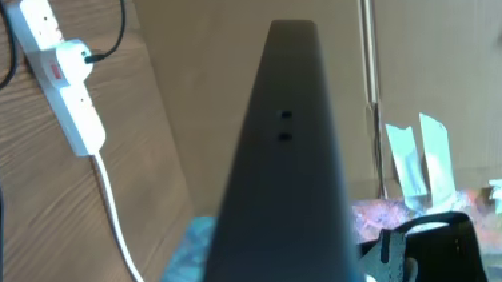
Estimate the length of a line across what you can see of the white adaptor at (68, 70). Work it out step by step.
Physical span ≈ 6.3 cm
Opposite edges: (41, 85), (85, 62)
Apparent span = √((85 − 41)² + (85 − 62)²) = 50 px
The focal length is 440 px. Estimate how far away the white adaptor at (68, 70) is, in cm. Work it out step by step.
Depth = focal length × physical span / apparent span = 440 × 6.3 / 50 = 55.4 cm
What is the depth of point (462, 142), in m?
0.898
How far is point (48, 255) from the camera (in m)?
0.537
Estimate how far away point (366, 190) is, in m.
0.972
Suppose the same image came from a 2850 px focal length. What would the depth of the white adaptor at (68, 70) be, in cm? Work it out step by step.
Depth = focal length × physical span / apparent span = 2850 × 6.3 / 50 = 359.1 cm
